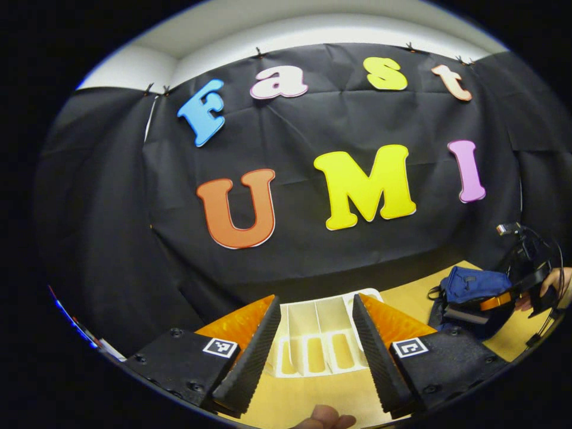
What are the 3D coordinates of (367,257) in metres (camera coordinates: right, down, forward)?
(0.267, 0.161, 0.573)

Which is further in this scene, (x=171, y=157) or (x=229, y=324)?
(x=171, y=157)

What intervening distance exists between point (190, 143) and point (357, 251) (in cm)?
72.9

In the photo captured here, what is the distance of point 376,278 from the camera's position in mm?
581

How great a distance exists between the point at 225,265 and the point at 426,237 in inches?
28.34

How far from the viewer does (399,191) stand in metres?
0.528

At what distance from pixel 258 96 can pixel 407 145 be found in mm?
540

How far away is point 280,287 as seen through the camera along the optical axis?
0.625 meters

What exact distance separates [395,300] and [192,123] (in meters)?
1.054

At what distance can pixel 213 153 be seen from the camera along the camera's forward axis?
0.585 metres

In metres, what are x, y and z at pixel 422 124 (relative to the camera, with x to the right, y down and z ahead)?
(0.466, -0.382, 0.480)

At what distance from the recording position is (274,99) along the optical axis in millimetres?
538

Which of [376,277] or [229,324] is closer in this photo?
[229,324]

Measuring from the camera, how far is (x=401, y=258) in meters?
0.559

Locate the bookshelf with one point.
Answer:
(314,333)

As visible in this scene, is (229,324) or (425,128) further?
(425,128)

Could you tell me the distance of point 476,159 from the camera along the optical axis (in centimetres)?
45.0

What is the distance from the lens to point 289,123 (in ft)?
1.783
